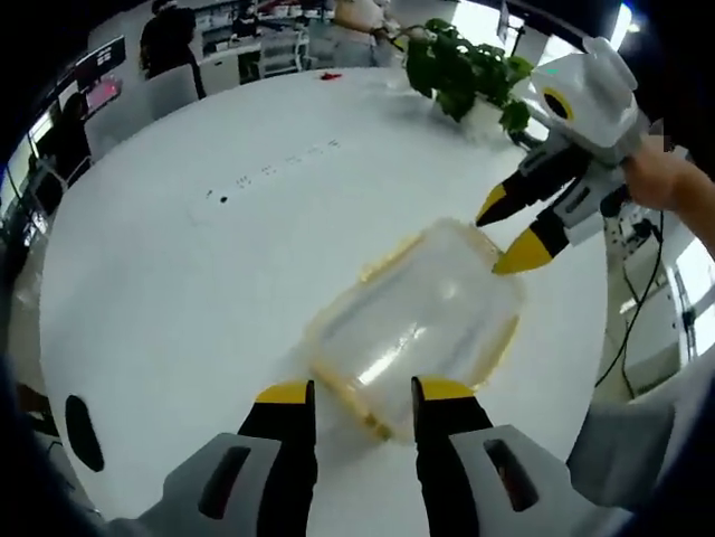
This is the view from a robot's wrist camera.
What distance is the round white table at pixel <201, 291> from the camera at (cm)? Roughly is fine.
~21 centimeters
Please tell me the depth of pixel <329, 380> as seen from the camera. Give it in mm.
~185 millimeters
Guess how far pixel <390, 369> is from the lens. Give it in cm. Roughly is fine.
~20 centimeters
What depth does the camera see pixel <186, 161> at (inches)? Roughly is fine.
~12 inches
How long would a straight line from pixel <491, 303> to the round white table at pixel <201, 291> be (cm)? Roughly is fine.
~33 centimeters
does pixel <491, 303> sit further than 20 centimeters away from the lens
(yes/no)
Yes
